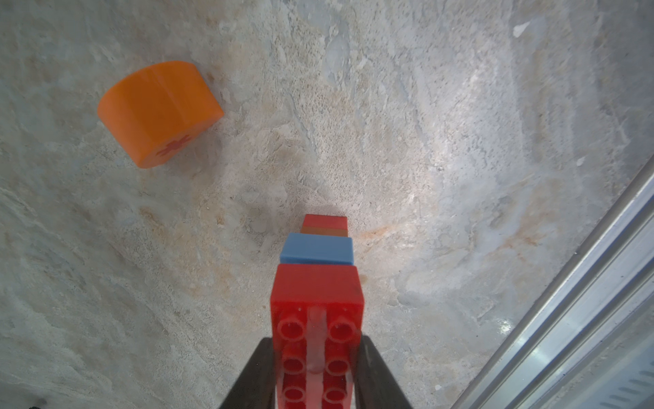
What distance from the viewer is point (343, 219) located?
15.9cm

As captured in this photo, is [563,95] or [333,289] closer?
[333,289]

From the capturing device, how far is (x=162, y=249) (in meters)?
0.189

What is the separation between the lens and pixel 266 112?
141 millimetres

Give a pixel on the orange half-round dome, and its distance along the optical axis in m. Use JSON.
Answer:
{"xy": [159, 110], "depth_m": 0.116}

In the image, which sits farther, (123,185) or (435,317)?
(435,317)

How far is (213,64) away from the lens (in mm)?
132

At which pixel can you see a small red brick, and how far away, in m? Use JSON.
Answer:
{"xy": [325, 221], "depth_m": 0.157}

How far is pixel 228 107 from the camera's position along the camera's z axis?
5.55 inches

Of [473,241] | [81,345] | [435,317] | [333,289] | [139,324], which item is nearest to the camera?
[333,289]

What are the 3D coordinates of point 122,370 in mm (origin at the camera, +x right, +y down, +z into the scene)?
(-231, 172, 268)

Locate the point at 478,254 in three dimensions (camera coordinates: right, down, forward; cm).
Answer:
(11.8, 2.7, 16.7)

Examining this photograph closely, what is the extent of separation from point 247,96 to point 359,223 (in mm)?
106

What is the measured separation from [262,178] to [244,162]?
1.5 centimetres

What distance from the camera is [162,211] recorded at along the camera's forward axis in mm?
174

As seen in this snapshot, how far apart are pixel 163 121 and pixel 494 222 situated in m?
0.211

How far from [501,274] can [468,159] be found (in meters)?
0.093

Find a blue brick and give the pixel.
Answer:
(317, 249)

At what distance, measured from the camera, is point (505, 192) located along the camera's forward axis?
0.486 feet

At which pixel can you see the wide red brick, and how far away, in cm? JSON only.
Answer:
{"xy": [316, 300], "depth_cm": 7.6}

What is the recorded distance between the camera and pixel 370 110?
0.135 meters
